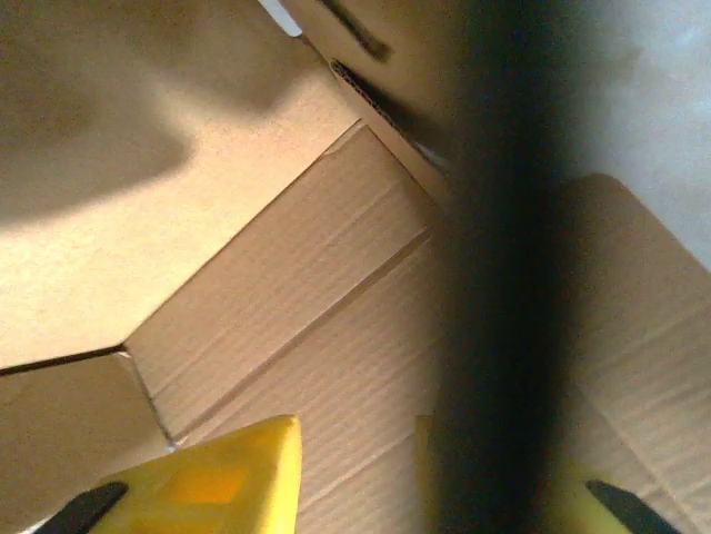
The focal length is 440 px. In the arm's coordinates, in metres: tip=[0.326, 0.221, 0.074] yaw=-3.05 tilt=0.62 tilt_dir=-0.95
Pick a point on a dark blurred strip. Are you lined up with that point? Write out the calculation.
Dark blurred strip: pixel (494, 279)
Spot straight below the gripper: (419, 385)
Gap right in the picture ~ 0.026 m
Gap up in the picture ~ 0.037 m
Picture right, in the arm's axes = (cos(yaw), sin(yaw)) = (cos(-3.05), sin(-3.05)) = (-0.996, -0.091)
Picture up, in the arm's axes = (-sin(yaw), cos(yaw)) = (0.091, -0.996)
Move = gap right * picture right + gap up * picture up = 0.026 * (-0.996, -0.091) + 0.037 * (0.091, -0.996) = (-0.023, -0.039) m
Goal = tip + move = (0.326, 0.221) + (-0.023, -0.039) = (0.303, 0.182) m
Length of the move = sqrt((-0.023)**2 + (-0.039)**2) = 0.045 m
Lined up (within 0.02 m)? 0.045 >= 0.02, so no
